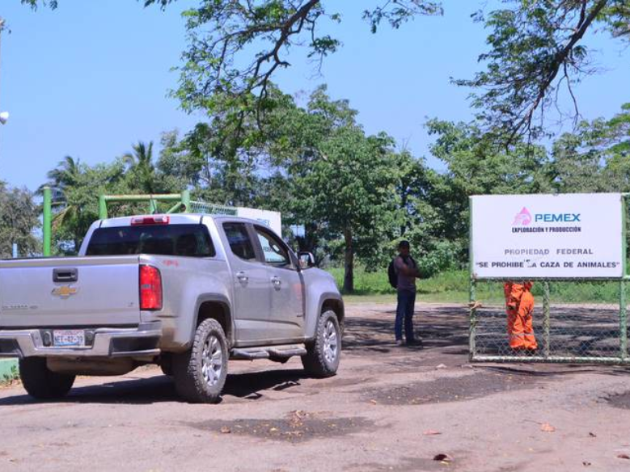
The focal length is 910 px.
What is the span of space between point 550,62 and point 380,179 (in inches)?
748

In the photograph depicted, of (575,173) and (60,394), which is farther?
(575,173)

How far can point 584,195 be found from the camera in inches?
480

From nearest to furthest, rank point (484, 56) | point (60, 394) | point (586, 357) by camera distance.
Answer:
point (60, 394)
point (586, 357)
point (484, 56)

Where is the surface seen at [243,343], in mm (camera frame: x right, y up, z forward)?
(-820, -1221, 10403)

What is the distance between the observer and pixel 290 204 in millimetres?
38612

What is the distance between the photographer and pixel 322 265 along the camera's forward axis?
53.2 meters

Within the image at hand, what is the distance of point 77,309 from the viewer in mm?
9066

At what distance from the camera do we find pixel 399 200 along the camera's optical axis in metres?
39.0

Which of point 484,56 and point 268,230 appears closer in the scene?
point 268,230

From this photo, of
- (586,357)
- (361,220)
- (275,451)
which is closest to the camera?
(275,451)

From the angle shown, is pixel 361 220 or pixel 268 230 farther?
pixel 361 220

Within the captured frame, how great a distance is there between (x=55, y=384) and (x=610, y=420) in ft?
19.3

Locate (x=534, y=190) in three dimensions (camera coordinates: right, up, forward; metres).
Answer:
(9.50, 1.98, 39.40)

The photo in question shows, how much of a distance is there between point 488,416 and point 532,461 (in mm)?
1918

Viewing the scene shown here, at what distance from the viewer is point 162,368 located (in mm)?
10174

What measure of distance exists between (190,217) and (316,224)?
29545 mm

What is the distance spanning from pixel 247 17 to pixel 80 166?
153 ft

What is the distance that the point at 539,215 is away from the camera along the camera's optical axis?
40.0ft

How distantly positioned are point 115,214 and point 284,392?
963 inches

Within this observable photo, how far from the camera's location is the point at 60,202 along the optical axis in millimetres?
57263

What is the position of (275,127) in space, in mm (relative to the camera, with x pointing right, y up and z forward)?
(-846, 2324, 19498)

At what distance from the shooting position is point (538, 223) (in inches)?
480
